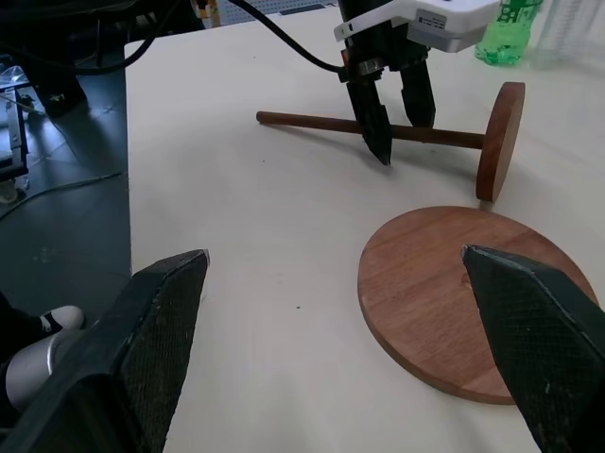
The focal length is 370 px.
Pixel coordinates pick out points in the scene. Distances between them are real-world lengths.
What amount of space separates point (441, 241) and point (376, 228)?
0.160 feet

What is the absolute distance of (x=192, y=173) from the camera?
0.352m

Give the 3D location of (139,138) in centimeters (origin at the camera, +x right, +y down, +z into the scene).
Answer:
(-17.3, -9.6, 40.7)

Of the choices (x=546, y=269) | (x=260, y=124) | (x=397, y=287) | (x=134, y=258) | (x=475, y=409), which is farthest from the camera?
(x=260, y=124)

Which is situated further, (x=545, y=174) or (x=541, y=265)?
(x=545, y=174)

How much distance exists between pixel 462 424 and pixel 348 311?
85 mm

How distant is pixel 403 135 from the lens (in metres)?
0.313

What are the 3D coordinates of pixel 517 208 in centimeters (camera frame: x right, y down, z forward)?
(17.1, -1.4, 28.8)

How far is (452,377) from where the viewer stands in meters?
0.192

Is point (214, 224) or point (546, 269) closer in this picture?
point (546, 269)

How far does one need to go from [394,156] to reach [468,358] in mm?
199

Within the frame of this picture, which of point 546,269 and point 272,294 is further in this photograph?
point 272,294

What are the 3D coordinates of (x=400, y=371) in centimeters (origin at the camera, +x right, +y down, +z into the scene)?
(5.7, 8.1, 20.7)

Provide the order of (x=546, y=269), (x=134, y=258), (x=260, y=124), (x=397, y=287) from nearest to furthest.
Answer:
(x=546, y=269), (x=397, y=287), (x=134, y=258), (x=260, y=124)

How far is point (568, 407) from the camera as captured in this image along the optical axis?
0.204 feet

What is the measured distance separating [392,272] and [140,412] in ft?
0.658

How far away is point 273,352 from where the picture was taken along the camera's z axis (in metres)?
0.220

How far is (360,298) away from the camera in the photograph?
0.232m

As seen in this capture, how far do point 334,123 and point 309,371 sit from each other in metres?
0.226

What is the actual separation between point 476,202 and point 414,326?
0.135m

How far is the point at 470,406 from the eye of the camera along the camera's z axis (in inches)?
7.54

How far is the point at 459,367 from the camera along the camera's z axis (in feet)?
0.642

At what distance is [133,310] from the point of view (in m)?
0.065
